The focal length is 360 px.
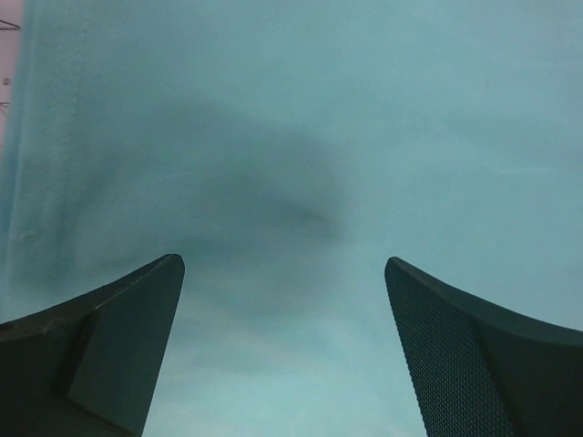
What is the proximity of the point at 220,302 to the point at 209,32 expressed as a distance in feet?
0.391

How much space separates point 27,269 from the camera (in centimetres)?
14.6

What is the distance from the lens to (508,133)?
0.606 ft

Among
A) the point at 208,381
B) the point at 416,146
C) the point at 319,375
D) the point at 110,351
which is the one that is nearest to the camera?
the point at 110,351

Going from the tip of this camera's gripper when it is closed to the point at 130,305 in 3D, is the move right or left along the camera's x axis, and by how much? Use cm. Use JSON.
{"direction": "left", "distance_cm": 4.3}

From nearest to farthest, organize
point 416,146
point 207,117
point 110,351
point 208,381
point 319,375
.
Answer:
point 110,351, point 207,117, point 416,146, point 208,381, point 319,375

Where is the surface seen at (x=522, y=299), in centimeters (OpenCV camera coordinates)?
(16.2, 5.2, 24.0)

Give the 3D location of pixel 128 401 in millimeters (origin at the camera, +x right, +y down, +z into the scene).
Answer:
(-45, 51, 101)

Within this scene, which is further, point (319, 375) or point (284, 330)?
point (319, 375)

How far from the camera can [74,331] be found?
0.075 metres

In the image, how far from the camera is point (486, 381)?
0.074 metres

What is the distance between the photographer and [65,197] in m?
0.139

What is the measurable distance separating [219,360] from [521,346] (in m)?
0.157

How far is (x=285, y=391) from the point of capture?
212 mm

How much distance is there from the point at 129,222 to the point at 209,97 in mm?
62

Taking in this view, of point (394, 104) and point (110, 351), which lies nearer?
point (110, 351)

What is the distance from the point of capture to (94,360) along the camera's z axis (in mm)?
83

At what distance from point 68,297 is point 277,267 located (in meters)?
0.094

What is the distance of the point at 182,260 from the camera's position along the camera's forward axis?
15.5cm

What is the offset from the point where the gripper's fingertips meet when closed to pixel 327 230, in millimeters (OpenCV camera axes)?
(23, -14, 28)

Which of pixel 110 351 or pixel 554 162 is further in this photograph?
pixel 554 162

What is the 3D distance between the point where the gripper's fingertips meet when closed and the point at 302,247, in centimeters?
3.0

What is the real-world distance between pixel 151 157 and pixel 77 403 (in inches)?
3.66

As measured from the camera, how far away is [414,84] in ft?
0.527

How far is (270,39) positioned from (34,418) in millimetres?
136

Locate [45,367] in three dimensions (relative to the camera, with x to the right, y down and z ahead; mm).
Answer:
(-45, 27, 66)

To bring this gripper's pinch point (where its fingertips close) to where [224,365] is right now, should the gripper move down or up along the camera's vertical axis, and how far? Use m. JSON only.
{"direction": "down", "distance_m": 0.060}
